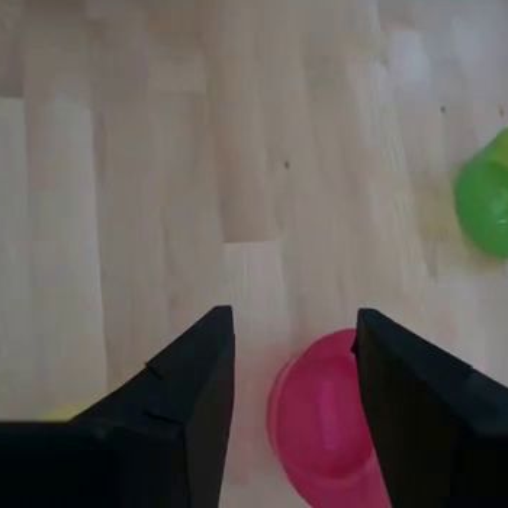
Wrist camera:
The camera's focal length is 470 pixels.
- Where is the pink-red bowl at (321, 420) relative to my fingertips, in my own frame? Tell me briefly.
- Should be 4.6 cm right, 18.0 cm down and 17.9 cm forward.
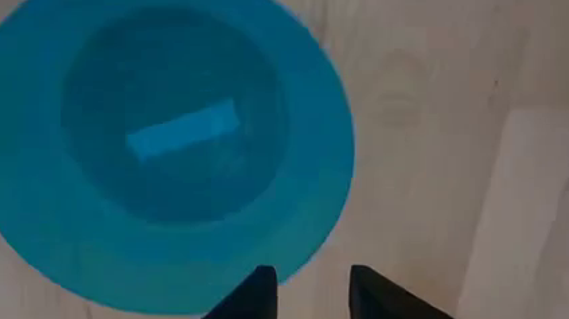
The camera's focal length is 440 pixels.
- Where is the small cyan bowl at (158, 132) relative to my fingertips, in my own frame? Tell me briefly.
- Should be 5.9 cm left, 2.5 cm up and 7.8 cm forward.
